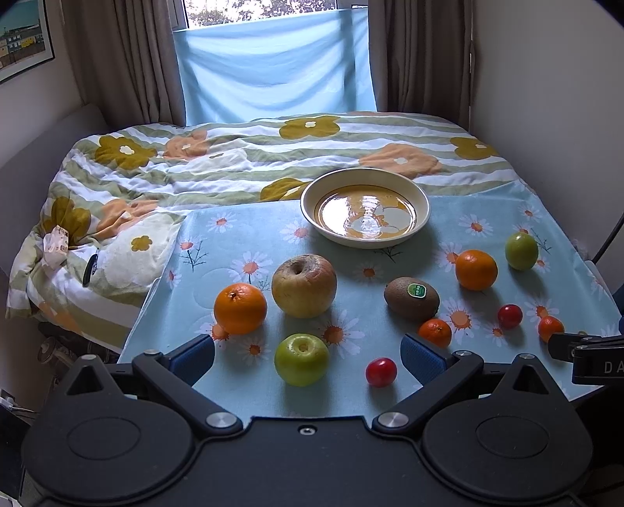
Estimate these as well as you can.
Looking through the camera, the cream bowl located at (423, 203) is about 42.2 cm away.
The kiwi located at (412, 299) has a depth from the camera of 30.0 cm.
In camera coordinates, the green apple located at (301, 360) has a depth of 25.3 cm.
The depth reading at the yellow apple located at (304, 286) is 29.5 cm.
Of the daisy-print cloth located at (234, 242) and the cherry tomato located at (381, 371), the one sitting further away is the daisy-print cloth.
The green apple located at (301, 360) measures 5.1 cm across.
